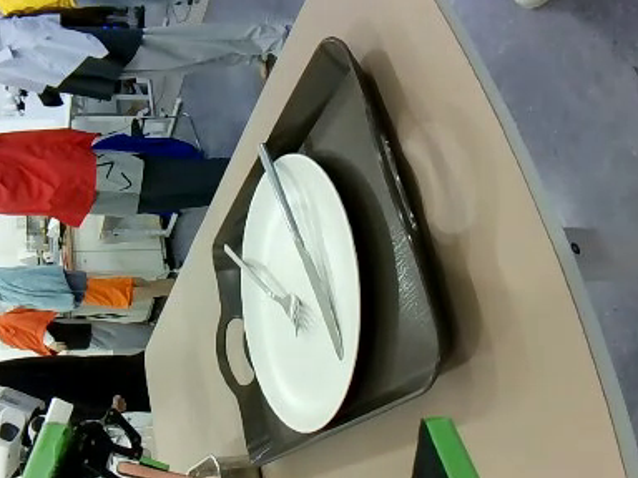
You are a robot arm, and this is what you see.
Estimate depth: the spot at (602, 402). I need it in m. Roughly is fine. 0.28 m
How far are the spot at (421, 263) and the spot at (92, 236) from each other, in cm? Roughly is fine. 457 cm
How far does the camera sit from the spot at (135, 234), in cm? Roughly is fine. 476 cm
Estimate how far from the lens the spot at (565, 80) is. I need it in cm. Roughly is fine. 132 cm
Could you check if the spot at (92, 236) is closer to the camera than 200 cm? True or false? false
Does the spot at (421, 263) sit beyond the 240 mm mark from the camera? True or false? true
